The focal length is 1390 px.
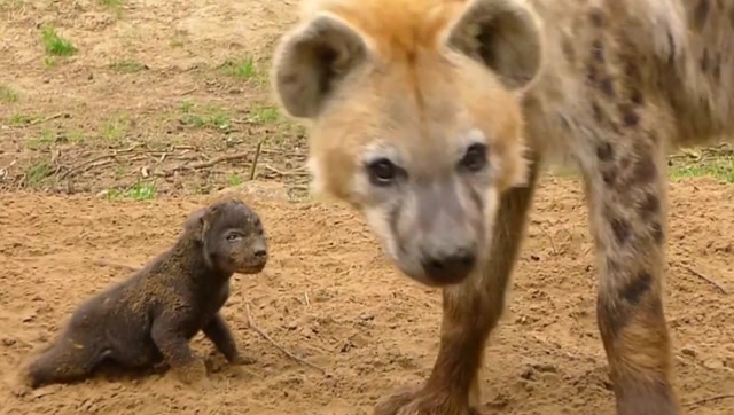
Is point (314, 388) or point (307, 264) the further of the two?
point (307, 264)

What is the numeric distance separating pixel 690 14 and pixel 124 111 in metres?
5.43

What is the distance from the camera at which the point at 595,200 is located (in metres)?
3.74

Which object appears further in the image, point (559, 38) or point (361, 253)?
point (361, 253)

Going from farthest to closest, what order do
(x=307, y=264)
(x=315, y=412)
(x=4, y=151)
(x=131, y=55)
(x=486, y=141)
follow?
(x=131, y=55) → (x=4, y=151) → (x=307, y=264) → (x=315, y=412) → (x=486, y=141)

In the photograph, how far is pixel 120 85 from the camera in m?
9.55

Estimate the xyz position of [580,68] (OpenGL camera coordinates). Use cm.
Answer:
(56, 37, -365)

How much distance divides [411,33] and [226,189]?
11.5 feet

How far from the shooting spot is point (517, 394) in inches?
171

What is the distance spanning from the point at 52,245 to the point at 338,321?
137 centimetres

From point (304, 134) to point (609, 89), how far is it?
444cm

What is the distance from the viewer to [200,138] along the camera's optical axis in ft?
26.5

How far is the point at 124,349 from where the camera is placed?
14.2 feet

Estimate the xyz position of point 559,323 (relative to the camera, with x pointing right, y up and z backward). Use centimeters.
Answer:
(67, -41, -486)

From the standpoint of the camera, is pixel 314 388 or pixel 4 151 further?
pixel 4 151

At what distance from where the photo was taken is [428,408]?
4.20 metres

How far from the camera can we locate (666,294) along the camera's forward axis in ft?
16.5

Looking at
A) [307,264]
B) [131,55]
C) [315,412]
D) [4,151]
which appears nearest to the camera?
[315,412]

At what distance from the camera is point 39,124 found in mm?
8461

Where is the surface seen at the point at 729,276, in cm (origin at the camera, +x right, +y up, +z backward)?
(135, -26, -516)

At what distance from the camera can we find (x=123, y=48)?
10.3 m

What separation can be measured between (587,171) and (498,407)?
935 millimetres

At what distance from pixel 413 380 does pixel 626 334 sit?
3.03 feet
